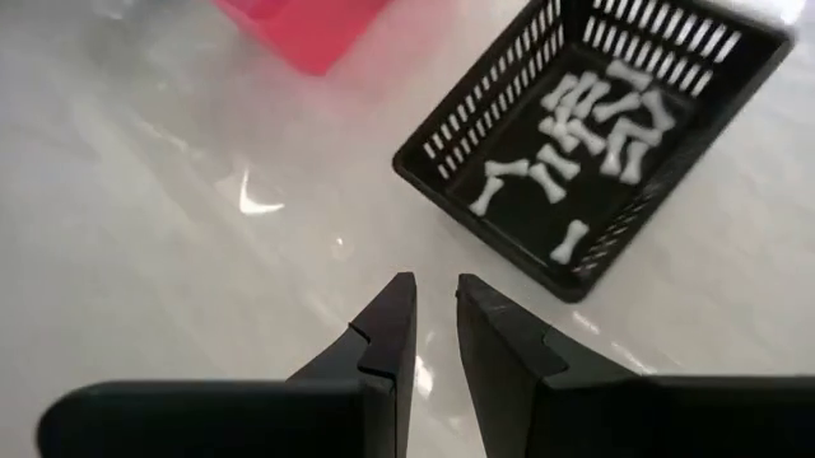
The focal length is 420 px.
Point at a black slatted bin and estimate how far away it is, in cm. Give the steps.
Location: (708, 52)
Edge pixels: (505, 29), (682, 177)
Size in the image = √((682 − 505)² + (177 − 29)²) = 231 px
Real size ≈ 11.2 cm
Distance = focal length × real size / size in the image = 420 × 11.2 / 231 = 20.4 cm
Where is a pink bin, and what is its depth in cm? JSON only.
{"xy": [310, 29], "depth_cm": 28.4}
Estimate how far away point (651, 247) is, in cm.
21.1
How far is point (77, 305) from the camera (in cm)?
28.2
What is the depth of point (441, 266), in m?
0.233
